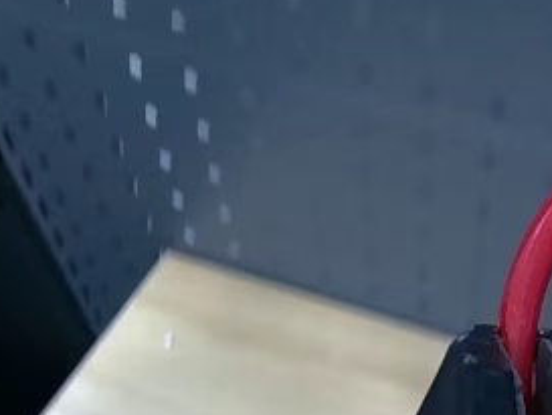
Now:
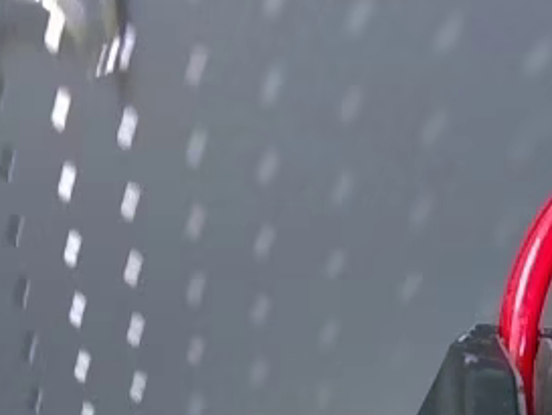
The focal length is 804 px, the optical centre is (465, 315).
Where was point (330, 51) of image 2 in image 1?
out of view
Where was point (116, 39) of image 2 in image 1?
out of view
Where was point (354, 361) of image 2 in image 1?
out of view
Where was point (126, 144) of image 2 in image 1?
out of view
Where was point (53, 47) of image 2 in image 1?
out of view
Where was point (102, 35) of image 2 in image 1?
out of view
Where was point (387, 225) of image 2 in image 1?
out of view
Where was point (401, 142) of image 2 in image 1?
out of view
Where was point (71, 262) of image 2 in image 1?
out of view
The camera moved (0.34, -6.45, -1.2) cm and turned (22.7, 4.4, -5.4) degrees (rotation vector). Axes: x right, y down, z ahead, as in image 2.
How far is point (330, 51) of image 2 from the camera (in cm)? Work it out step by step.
Same point in image 1: out of view, so can't triangulate
Depth by eye ≈ 20.4 cm
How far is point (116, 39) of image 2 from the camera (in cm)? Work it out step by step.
Same point in image 1: out of view, so can't triangulate
Depth by eye ≈ 22.2 cm
